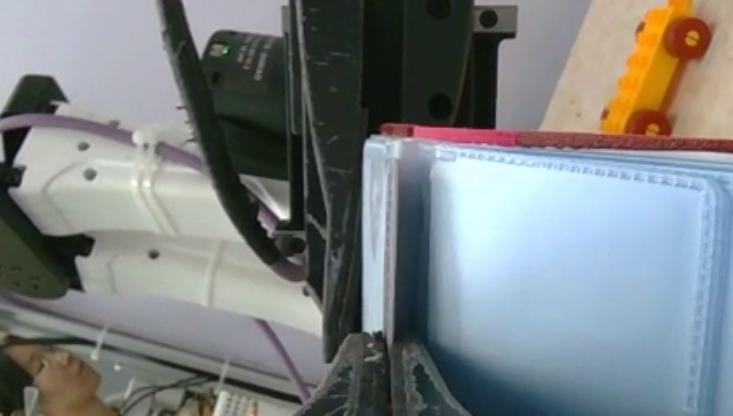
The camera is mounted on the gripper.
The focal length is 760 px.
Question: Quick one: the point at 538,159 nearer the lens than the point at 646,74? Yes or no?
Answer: yes

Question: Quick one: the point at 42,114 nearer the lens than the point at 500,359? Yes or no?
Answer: no

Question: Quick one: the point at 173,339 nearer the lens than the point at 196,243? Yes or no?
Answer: no

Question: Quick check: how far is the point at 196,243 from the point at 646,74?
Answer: roughly 31.6 cm

